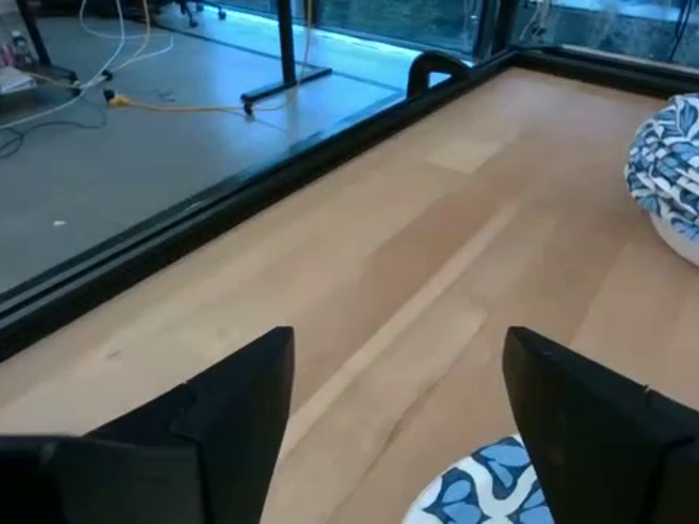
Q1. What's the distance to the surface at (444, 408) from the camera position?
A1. roughly 23.0 cm

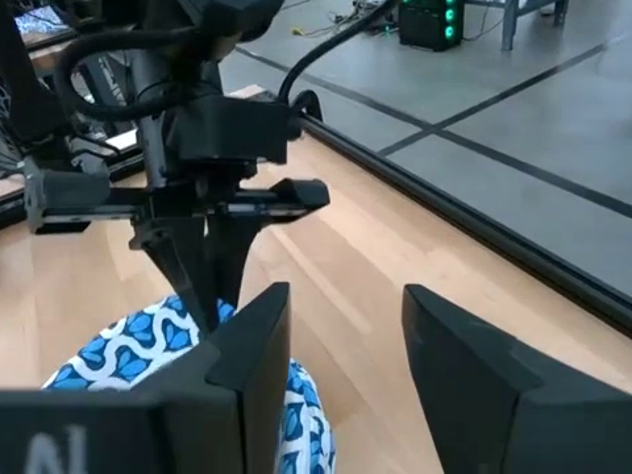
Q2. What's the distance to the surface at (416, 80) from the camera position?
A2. roughly 333.4 cm

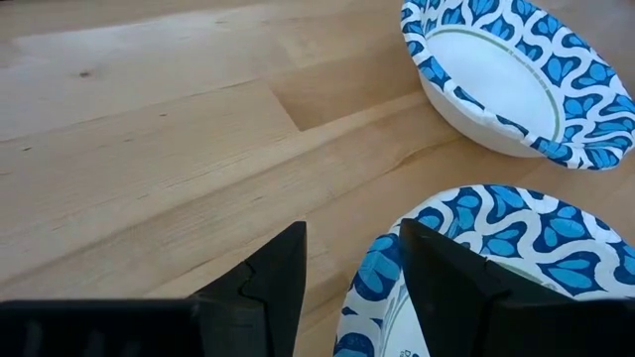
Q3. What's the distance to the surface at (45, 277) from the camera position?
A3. roughly 12.0 cm

